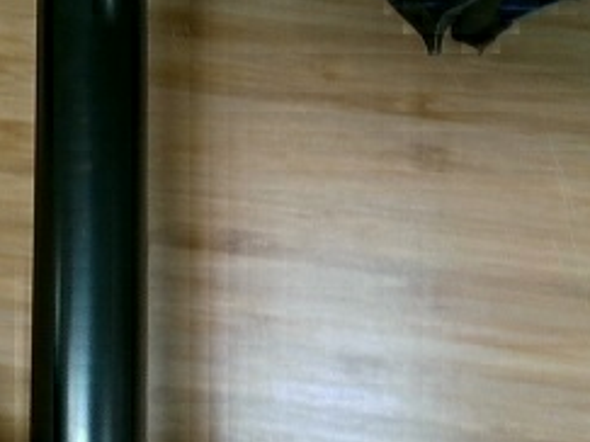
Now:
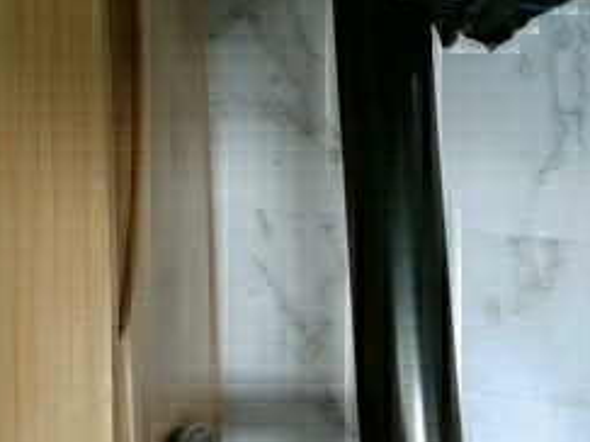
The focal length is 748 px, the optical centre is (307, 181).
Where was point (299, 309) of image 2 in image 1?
out of view
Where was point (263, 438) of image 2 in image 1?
out of view
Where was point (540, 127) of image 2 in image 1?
out of view
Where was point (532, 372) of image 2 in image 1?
out of view
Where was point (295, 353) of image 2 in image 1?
out of view
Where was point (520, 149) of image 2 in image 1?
out of view
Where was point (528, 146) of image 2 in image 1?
out of view
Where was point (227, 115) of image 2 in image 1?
out of view
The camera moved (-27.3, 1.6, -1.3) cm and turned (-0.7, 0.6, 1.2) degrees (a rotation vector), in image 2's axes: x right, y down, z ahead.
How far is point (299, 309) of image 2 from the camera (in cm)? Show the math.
Same point in image 1: out of view, so can't triangulate
Depth by eye ≈ 22.4 cm
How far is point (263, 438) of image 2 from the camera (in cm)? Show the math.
Same point in image 1: out of view, so can't triangulate
Depth by eye ≈ 22.0 cm
